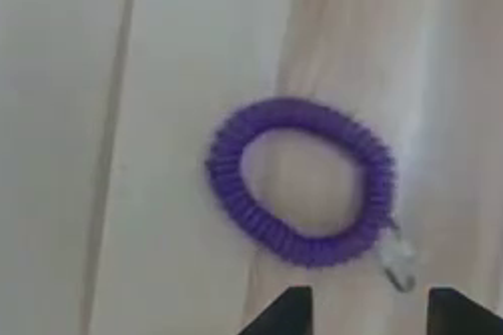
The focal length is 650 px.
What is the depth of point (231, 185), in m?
0.19
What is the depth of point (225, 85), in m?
0.19
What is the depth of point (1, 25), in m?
0.18
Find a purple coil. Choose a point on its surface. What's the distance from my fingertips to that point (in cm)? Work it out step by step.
Where the fingertips would meet: at (371, 309), depth ≈ 10.9 cm
Purple coil: at (287, 113), depth ≈ 18.9 cm
Ahead = object depth − fingertip depth = 18.9 − 10.9 = 8.0 cm
Right of the fingertips ≈ -1.7 cm
Down from the fingertips ≈ -4.3 cm
Distance = √(ahead² + right² + down²) = √(8.0² + (-1.7)² + (-4.3)²) = 9.2 cm
